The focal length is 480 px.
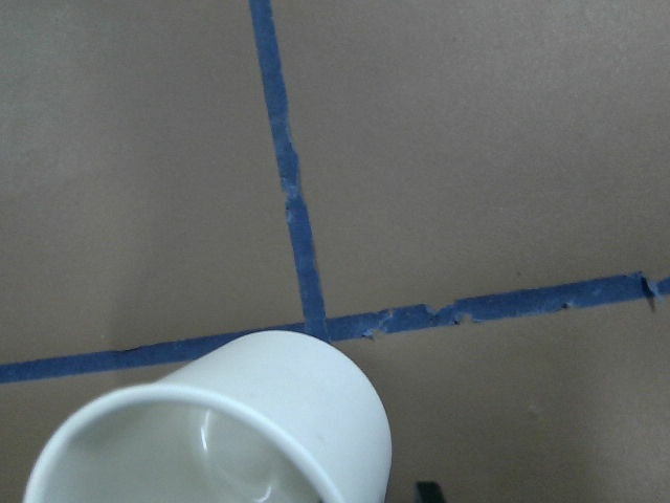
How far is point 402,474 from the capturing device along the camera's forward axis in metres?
0.192

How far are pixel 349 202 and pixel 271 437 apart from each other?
4.18 inches

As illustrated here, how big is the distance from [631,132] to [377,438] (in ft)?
0.469

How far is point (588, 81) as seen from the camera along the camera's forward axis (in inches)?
7.06

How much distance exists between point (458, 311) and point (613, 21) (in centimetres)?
12.2

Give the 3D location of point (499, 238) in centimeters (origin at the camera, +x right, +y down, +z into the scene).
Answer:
(6.3, -0.4, 18.6)

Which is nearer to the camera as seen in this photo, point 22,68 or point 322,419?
point 322,419

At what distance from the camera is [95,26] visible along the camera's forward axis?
237 millimetres

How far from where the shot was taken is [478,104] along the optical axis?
18.9 centimetres

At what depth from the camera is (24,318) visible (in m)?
0.242

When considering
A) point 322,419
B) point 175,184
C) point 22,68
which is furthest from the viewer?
point 22,68

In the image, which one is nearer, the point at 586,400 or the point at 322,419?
the point at 322,419

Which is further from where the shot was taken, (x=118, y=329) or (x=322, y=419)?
(x=118, y=329)

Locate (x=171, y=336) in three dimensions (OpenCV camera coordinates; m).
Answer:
(-0.075, 0.040, 0.221)

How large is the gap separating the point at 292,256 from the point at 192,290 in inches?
1.98

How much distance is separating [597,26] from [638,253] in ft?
0.279

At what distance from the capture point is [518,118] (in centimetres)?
18.5

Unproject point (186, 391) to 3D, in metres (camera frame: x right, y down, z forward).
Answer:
(-0.041, 0.039, 0.134)

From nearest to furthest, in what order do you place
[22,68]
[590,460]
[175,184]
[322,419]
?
[322,419], [590,460], [175,184], [22,68]

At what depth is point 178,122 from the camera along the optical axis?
8.79 inches

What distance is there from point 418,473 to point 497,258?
0.090 m

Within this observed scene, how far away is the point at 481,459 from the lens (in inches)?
7.27

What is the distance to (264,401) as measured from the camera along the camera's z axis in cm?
13.1
